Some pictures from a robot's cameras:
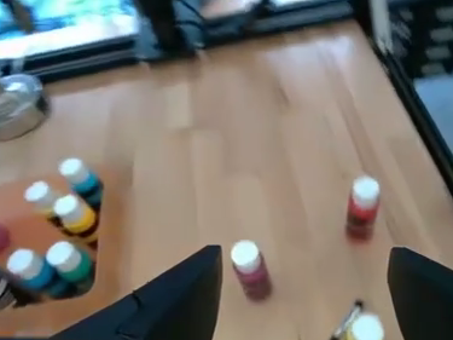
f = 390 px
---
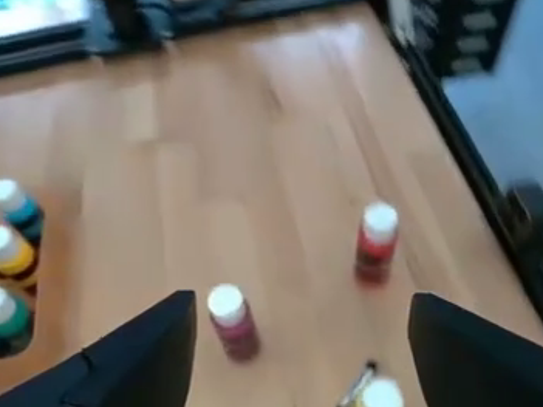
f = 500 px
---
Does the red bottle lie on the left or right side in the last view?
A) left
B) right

B)

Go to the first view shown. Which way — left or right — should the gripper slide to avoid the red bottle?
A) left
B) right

A)

